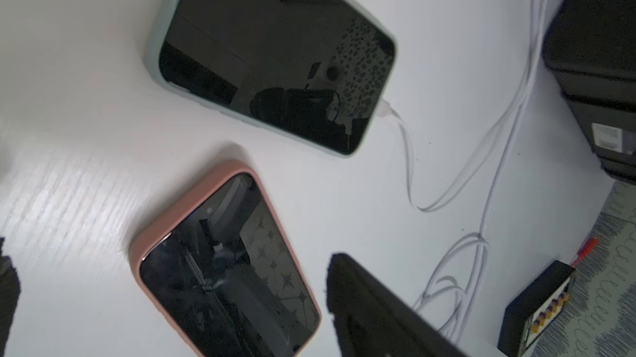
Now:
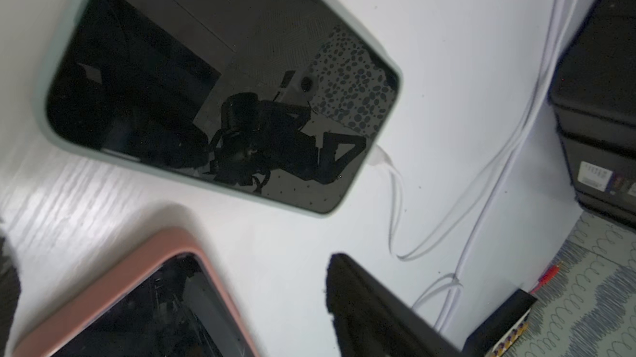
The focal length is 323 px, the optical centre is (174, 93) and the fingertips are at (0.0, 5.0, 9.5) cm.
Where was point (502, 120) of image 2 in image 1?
[501, 84]
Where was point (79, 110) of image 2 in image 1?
[176, 62]
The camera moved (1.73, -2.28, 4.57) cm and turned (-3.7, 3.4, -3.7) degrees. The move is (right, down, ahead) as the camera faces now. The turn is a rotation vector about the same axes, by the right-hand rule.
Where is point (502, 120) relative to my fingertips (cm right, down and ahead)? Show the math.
Same point in image 1: (501, 84)
Lens distortion: small
Corrected for the turn = (501, 84) rotated by (3.7, -3.4, 3.7) degrees = (465, 84)
Disparity in x = 465 - 502 = -37 px
Pixels from centre = 465 - 174 = 291 px
Depth = (focal length * move right - pixels from centre * move ahead) / disparity = (323 * 1.73 - 291 * 4.57) / (-37) = (558.79 - 1329.87) / (-37) = -771.08 / (-37) = 20.8 cm
Right of the camera ≈ 21.2 cm
Down from the camera ≈ 1.6 cm
From the fingertips = (right, down, depth) - fingertips = (21.2, 1.6, 20.8) - (0.0, 5.0, 9.5) = (21.2, -3.4, 11.3) cm
If I closed now, would that point be between the fingertips? no
